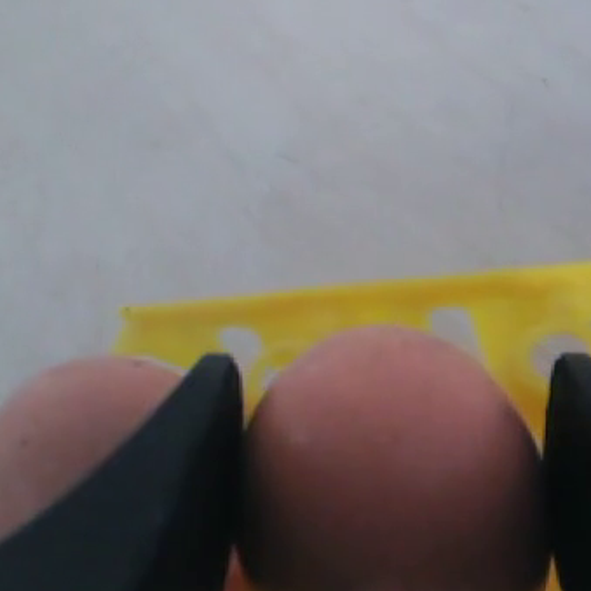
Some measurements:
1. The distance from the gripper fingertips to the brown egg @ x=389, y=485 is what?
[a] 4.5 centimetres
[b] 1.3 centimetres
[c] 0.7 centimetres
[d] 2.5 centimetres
[d] 2.5 centimetres
